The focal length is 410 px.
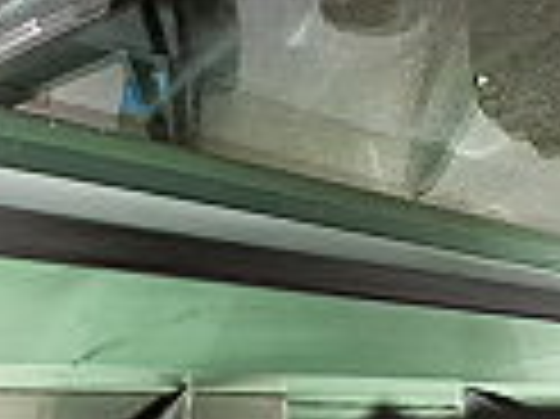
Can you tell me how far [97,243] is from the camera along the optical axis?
11.9 cm

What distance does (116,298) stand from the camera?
110 millimetres

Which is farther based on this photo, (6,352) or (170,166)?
(170,166)

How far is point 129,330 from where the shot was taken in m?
0.106

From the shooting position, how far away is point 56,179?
11.9cm

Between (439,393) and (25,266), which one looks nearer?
(25,266)

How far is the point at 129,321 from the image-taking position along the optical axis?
0.108m

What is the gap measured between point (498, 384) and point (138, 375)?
0.128 m

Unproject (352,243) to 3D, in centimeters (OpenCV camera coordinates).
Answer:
(2.7, 1.3, 15.2)

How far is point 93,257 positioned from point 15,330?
1.02 inches

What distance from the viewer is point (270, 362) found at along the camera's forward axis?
12.2cm

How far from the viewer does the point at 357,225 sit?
15.1cm

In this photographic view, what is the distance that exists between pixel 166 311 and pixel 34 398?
0.157 ft

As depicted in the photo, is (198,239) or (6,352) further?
(198,239)

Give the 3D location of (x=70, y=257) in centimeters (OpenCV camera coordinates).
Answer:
(-5.8, 1.3, 11.3)

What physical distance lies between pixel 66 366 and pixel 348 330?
82mm

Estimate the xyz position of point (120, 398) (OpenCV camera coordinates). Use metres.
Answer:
(-0.047, 0.056, 0.119)

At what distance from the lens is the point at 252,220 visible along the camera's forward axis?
140mm

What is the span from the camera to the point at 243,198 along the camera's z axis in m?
0.139
